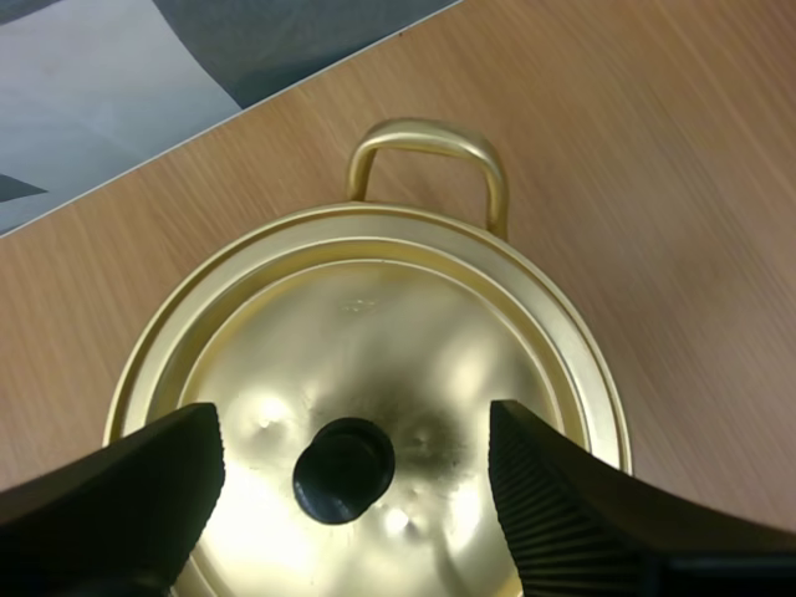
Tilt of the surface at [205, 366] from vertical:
84°
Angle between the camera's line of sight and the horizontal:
81°
